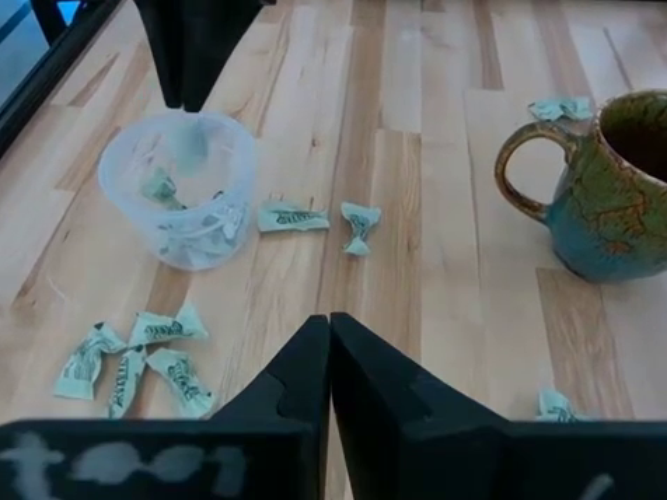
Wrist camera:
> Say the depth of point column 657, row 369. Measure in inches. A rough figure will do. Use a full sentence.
From where the picture was taken, point column 657, row 369 is about 13 inches away.
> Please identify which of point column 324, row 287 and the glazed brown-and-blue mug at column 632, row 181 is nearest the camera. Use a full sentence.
Out of point column 324, row 287 and the glazed brown-and-blue mug at column 632, row 181, closest to the camera is the glazed brown-and-blue mug at column 632, row 181.
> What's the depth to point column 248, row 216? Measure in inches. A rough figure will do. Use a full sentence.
The z-distance from the camera to point column 248, row 216 is 14 inches.
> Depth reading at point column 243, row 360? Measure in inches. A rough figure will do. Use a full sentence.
The photo places point column 243, row 360 at a depth of 12 inches.
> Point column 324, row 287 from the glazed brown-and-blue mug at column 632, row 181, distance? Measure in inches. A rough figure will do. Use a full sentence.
Taking depth into account, point column 324, row 287 and the glazed brown-and-blue mug at column 632, row 181 are 8 inches apart.
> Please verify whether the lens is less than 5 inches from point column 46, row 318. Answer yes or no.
no
